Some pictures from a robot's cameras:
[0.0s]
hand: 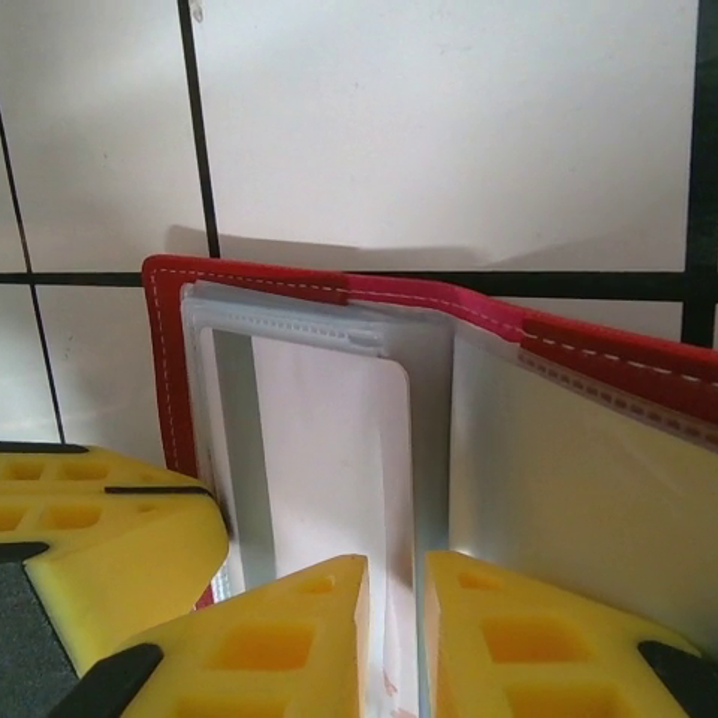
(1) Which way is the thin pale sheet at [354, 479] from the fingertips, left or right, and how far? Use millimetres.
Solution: 8 left
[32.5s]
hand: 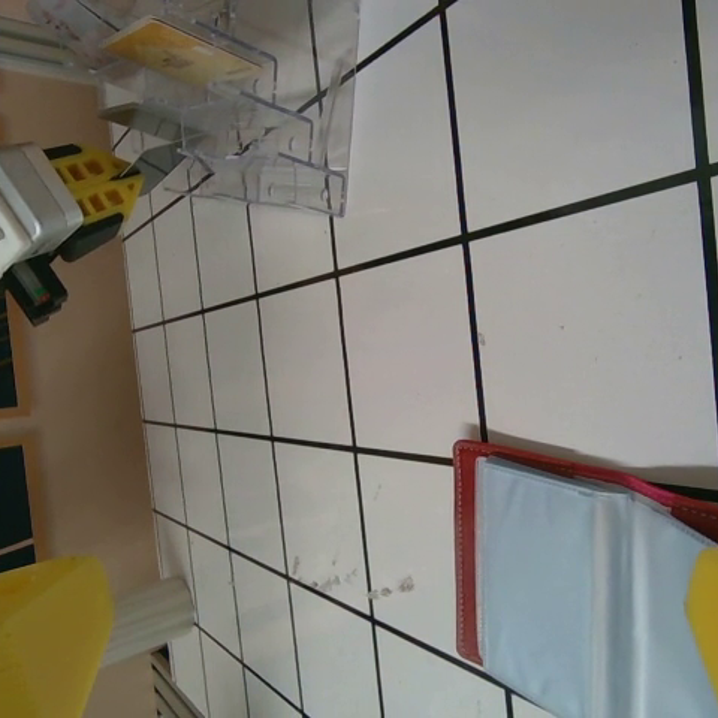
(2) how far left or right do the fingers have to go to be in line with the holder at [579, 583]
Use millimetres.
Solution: 69 right
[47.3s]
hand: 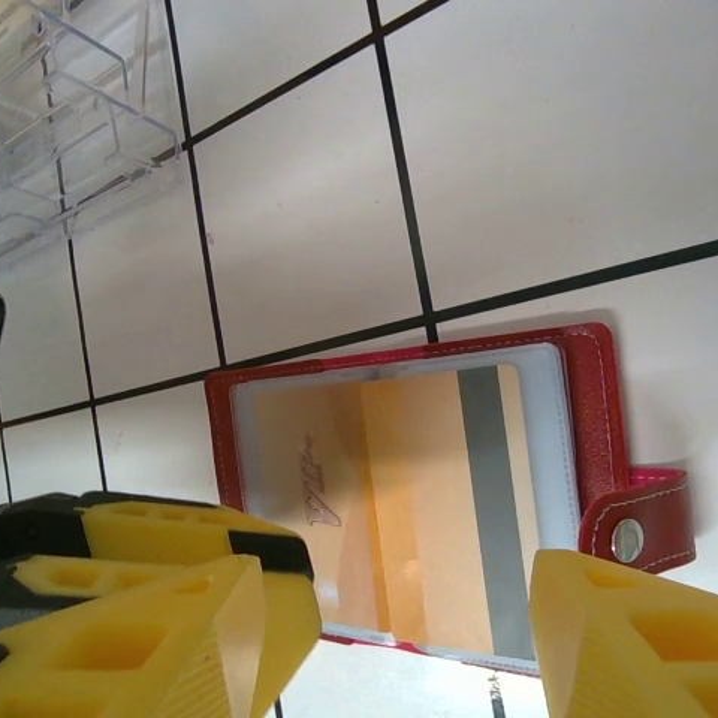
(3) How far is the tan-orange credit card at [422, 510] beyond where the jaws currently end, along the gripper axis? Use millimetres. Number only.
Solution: 80
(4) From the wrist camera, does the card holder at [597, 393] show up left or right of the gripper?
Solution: right
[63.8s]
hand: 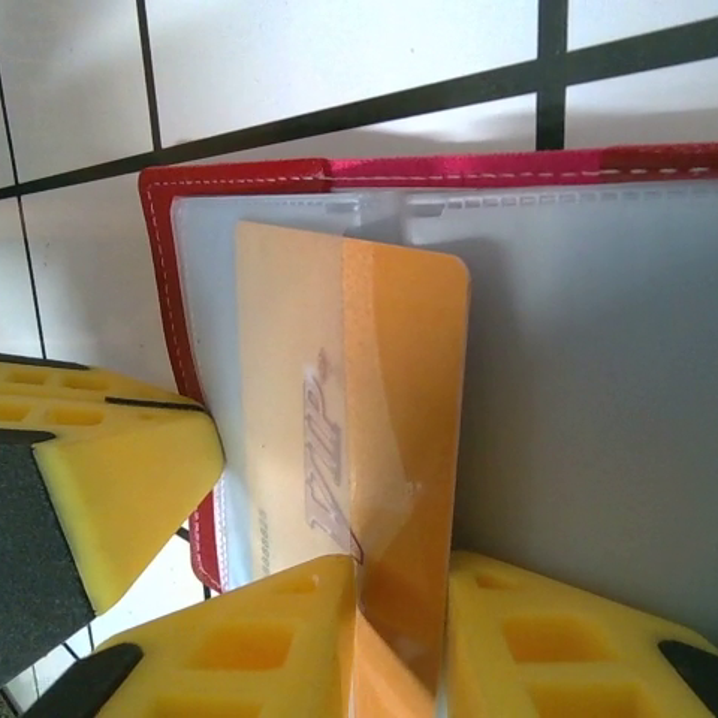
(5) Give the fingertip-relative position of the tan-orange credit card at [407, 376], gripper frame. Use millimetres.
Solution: 1 right, 35 up, 4 forward
